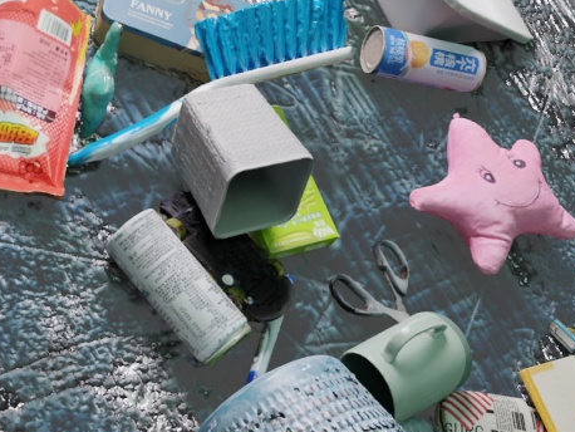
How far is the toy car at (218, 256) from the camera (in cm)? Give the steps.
Edge pixels: (175, 193), (280, 316)
True size: about 15.3 cm
Size in pixels = sqrt((280 - 175)^2 + (316 - 193)^2) = 162 px
Focal length: about 1150 px
Distance from the camera = focal length * true size / size in pixels = 1150 * 15.3 / 162 = 108.6 cm
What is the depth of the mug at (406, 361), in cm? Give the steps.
Edge pixels: (367, 390), (465, 335)
True size: about 10.4 cm
Size in pixels = sqrt((465 - 367)^2 + (390 - 335)^2) = 112 px
Distance from the camera = focal length * true size / size in pixels = 1150 * 10.4 / 112 = 106.8 cm
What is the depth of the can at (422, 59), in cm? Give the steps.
Edge pixels: (360, 46), (485, 72)
True size: about 14.4 cm
Size in pixels = sqrt((485 - 360)^2 + (72 - 46)^2) = 128 px
Distance from the camera = focal length * true size / size in pixels = 1150 * 14.4 / 128 = 129.4 cm
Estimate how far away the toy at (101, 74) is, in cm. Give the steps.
Edge pixels: (109, 27), (92, 136)
True size: about 10.5 cm
Size in pixels = sqrt((109 - 92)^2 + (136 - 27)^2) = 110 px
Distance from the camera = focal length * true size / size in pixels = 1150 * 10.5 / 110 = 109.8 cm
